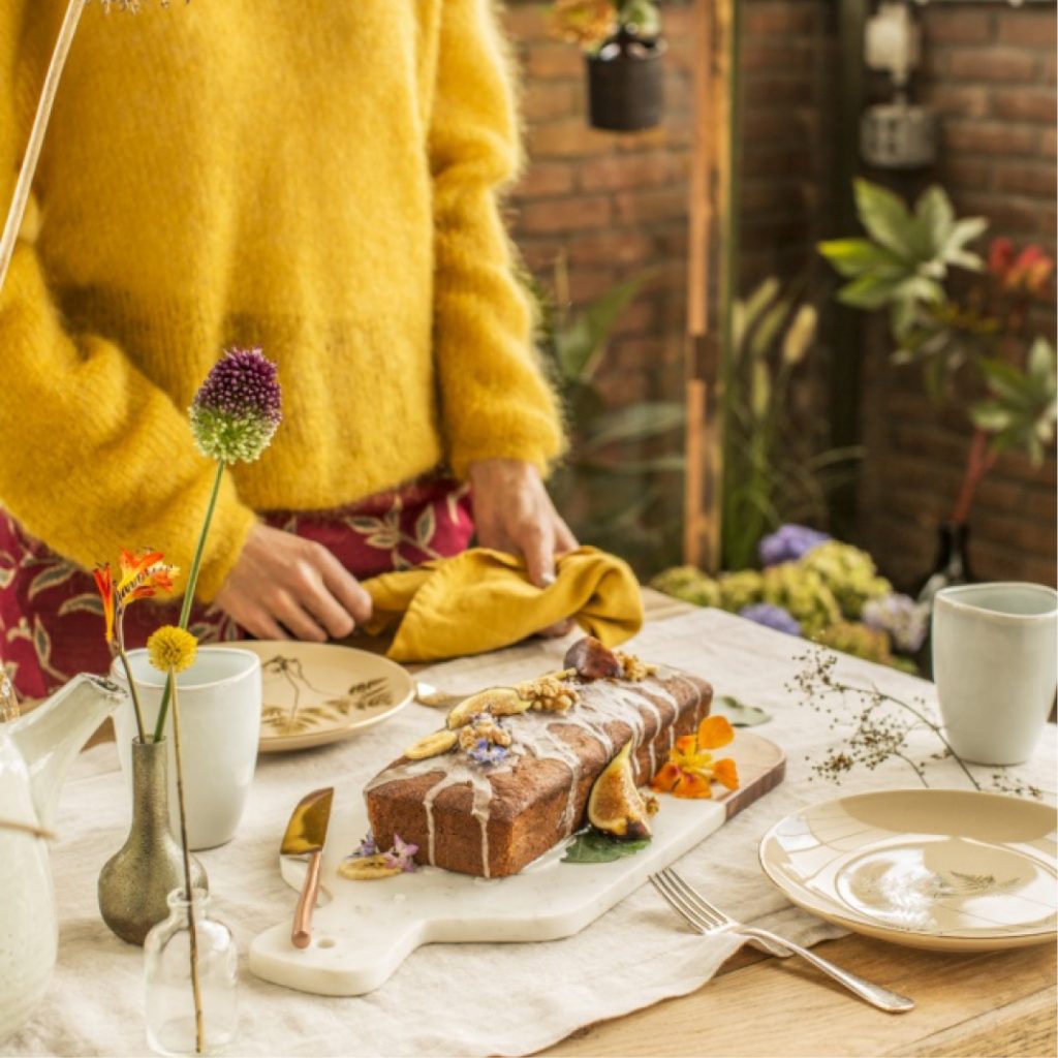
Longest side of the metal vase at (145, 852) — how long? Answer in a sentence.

Measured along its longest side, the metal vase at (145, 852) is about 0.12 meters.

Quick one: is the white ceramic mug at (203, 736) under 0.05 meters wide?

no

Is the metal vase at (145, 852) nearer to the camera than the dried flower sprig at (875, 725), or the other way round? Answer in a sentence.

In the depth comparison of the dried flower sprig at (875, 725) and the metal vase at (145, 852), the closer one is the metal vase.

